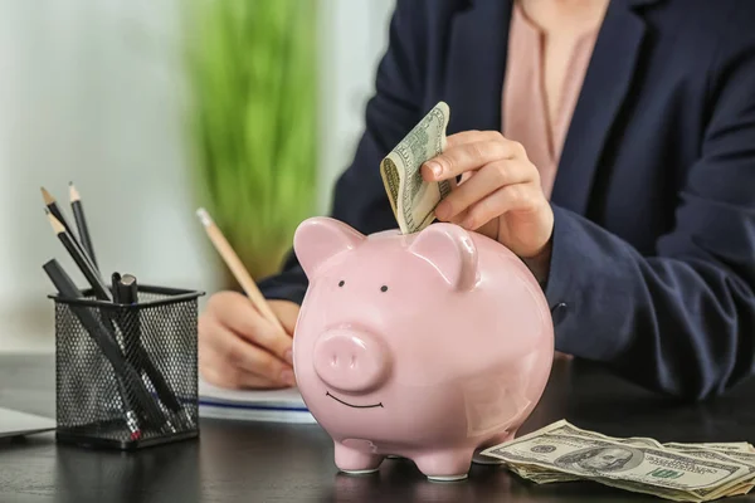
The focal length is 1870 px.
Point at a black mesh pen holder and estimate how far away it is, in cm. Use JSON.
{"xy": [127, 369], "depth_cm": 117.4}
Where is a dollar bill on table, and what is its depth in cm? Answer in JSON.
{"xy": [631, 463], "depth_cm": 107.9}
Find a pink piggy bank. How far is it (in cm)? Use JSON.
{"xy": [417, 343], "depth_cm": 104.2}
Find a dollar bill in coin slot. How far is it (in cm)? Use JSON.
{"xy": [409, 172], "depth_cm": 105.6}
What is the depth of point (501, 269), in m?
1.084
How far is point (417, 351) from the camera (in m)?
1.042
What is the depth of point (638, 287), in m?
1.453
